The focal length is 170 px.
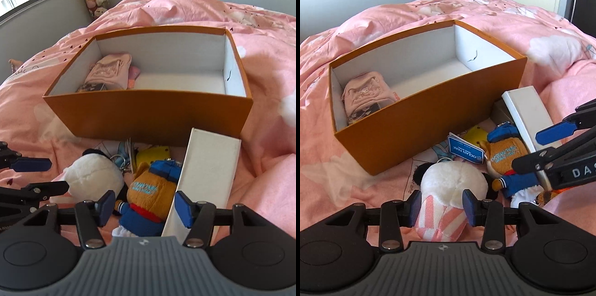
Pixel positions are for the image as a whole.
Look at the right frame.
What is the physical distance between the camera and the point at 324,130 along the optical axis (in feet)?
0.974

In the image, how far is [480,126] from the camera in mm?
297

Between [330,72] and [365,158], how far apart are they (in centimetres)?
18.5

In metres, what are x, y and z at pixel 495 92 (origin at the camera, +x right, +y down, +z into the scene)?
(0.073, -0.086, 0.254)

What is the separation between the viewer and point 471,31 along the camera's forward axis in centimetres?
30.8

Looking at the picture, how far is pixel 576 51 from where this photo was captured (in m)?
0.263

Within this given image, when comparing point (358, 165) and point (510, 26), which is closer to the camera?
point (358, 165)

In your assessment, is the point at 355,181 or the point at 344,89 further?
the point at 344,89

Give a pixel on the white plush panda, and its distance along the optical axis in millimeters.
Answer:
(454,180), 188 millimeters

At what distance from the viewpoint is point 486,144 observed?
0.236 m

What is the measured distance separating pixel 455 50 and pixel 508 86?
0.215 metres

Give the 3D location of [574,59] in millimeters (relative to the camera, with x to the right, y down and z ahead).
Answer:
(279, -196, 273)

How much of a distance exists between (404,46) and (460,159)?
10.39 inches

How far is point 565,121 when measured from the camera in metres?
0.159

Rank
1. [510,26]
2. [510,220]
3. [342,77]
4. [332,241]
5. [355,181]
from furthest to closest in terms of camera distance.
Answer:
1. [510,26]
2. [342,77]
3. [355,181]
4. [510,220]
5. [332,241]

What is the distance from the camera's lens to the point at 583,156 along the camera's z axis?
78mm

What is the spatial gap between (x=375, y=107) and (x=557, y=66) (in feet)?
1.167

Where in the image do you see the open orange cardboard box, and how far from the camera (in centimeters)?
(418, 119), 21.2 centimeters

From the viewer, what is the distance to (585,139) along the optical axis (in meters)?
0.092
